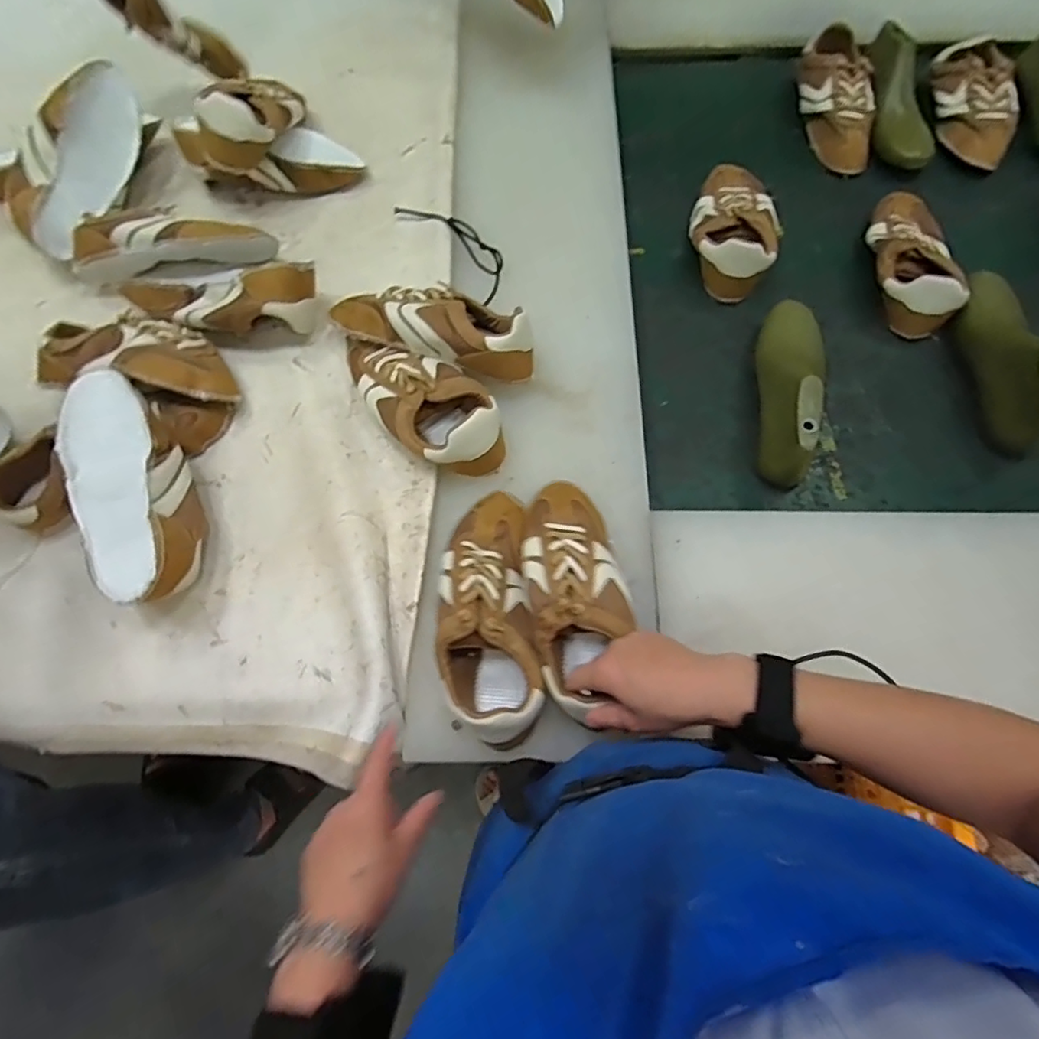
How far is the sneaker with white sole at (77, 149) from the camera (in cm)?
72.1
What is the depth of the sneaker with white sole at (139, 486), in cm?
57.6
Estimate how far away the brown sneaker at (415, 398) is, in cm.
61.6
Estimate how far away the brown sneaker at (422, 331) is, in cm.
64.2
